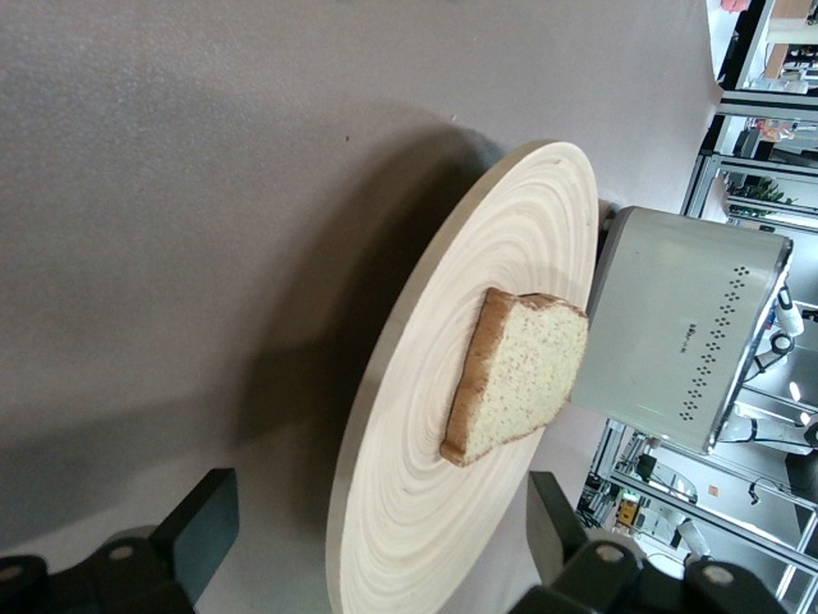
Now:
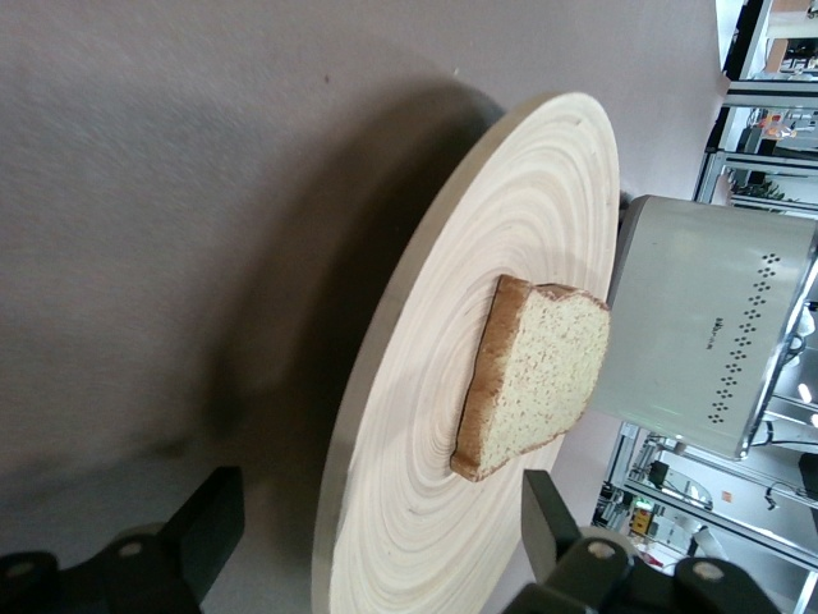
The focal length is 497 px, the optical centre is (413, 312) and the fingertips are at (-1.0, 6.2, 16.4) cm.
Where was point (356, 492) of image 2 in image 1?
[360, 472]
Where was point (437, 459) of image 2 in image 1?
[429, 447]
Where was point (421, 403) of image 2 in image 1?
[416, 399]
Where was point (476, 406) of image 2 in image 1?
[464, 401]
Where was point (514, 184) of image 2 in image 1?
[502, 214]
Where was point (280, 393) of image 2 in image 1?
[305, 377]
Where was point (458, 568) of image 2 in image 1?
[445, 541]
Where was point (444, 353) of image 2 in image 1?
[437, 356]
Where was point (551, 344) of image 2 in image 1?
[532, 348]
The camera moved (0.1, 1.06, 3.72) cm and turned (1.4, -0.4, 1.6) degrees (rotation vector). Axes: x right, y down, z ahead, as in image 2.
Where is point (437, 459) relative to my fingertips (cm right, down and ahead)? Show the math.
Same point in image 1: (429, 447)
Lens distortion: small
With the camera's turn undone = (429, 447) rotated by (-1.4, 0.4, -1.6) degrees = (437, 460)
Parallax in y = 460 - 459 = 1 px, too small to triangulate
Depth ≈ 25.4 cm
Right of the camera = (x - centre x) × depth / focal length = (437 - 413) × 25.4 / 497 = 1.2 cm
Down from the camera = (y - centre y) × depth / focal length = (459 - 312) × 25.4 / 497 = 7.5 cm
Offset = (right, down, depth) - fingertips = (1.2, 7.5, 25.4) - (-1.0, 6.2, 16.4) = (2.2, 1.3, 9.0) cm
Between the fingers? no
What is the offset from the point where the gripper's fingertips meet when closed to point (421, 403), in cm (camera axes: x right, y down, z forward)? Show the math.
Same point in image 1: (416, 399)
Lens distortion: small
With the camera's turn undone = (416, 399) rotated by (-1.4, 0.4, -1.6) degrees = (422, 411)
Parallax in y = 411 - 403 = 8 px, too small to triangulate
Depth ≈ 22.4 cm
Right of the camera = (x - centre x) × depth / focal length = (421 - 413) × 22.4 / 497 = 0.4 cm
Down from the camera = (y - centre y) × depth / focal length = (403 - 312) × 22.4 / 497 = 4.1 cm
Offset = (right, down, depth) - fingertips = (0.4, 4.1, 22.4) - (-1.0, 6.2, 16.4) = (1.4, -2.1, 6.0) cm
Between the fingers? no
